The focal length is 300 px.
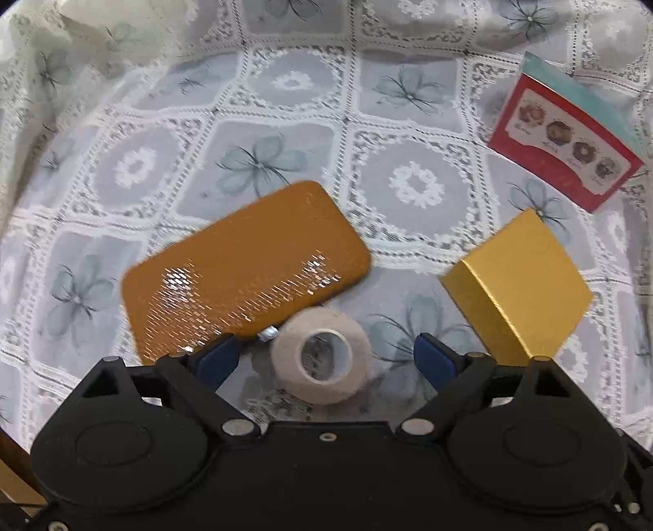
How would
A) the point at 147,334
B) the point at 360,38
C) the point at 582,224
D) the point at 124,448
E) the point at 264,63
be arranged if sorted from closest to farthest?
the point at 124,448 < the point at 147,334 < the point at 582,224 < the point at 360,38 < the point at 264,63

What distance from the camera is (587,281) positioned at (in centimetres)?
19.0

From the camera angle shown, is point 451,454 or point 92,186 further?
point 92,186

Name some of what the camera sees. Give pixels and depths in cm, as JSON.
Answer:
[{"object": "glossy brown case", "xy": [245, 273], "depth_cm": 16.7}, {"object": "beige tape roll", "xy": [323, 355], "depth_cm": 16.4}]

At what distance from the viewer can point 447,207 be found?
21.7cm

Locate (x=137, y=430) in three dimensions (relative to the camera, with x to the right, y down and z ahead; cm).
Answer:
(-4.3, 3.6, 5.0)

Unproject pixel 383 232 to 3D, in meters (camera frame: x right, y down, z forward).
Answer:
(0.037, -0.023, 0.203)

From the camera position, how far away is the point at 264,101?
0.260 meters

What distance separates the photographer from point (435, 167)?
0.770 ft

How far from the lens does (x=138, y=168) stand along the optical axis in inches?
8.70

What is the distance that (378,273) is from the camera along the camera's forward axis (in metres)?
0.191

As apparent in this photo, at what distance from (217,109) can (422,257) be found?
0.230m

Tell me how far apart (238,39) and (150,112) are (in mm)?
128

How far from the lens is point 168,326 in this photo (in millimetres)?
152

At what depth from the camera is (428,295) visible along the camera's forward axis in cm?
18.5

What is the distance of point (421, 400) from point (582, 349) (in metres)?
0.143

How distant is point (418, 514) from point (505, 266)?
0.158 meters
